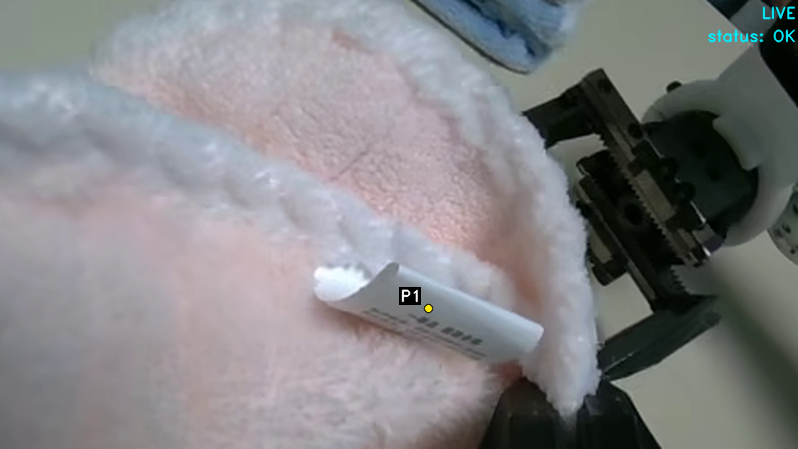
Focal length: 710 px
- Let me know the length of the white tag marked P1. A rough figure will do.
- 0.05 metres
